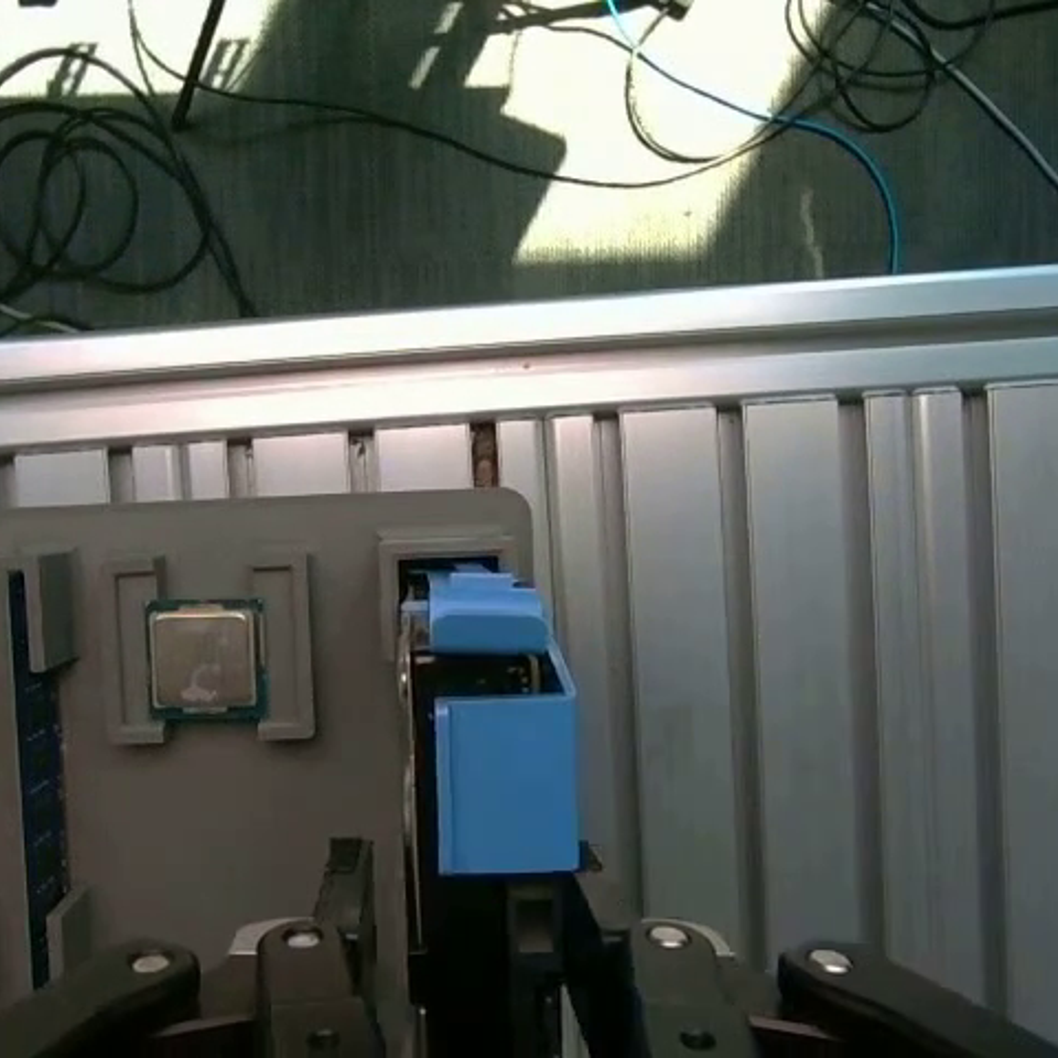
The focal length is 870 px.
<question>In this picture, how far from the camera is the processor chip (cm)? Return JSON.</question>
<answer>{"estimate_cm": 26.8}</answer>
<question>For a 2 centimeters opening, is the processor chip narrow enough? Return JSON.</question>
<answer>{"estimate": false}</answer>
